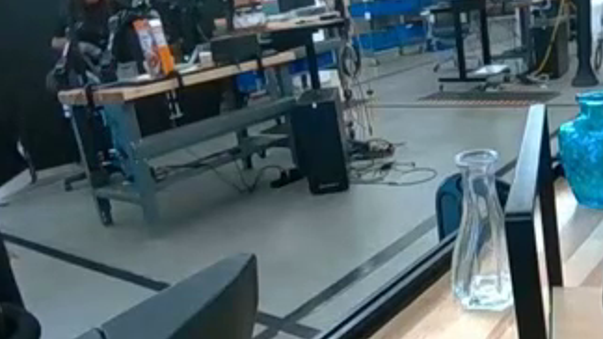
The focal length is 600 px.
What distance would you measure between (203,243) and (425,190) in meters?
1.313

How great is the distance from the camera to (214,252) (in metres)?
3.189

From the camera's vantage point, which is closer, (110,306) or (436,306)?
(436,306)

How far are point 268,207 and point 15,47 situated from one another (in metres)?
1.700

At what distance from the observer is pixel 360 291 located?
8.094ft

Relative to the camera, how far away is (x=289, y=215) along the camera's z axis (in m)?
3.580

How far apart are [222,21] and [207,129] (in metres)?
0.649

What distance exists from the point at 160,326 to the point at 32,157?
3.960m

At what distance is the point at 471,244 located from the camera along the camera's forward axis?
521mm

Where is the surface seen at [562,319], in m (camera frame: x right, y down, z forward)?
(0.170, 0.098, 0.372)

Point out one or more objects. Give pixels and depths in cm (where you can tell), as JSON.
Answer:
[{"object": "clear vase", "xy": [479, 231]}, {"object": "person", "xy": [92, 13], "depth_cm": 356.6}, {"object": "blue vase", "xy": [598, 148], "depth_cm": 61.8}]

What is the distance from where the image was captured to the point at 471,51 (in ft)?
16.893

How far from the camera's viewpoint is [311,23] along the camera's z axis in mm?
3876

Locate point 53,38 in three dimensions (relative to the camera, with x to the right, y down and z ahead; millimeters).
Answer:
(-1457, -780, 3820)

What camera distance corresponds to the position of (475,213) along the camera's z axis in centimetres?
50.6

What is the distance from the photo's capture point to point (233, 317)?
9.4 cm

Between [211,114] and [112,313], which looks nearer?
[112,313]

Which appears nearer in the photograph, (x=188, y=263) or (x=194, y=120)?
(x=188, y=263)
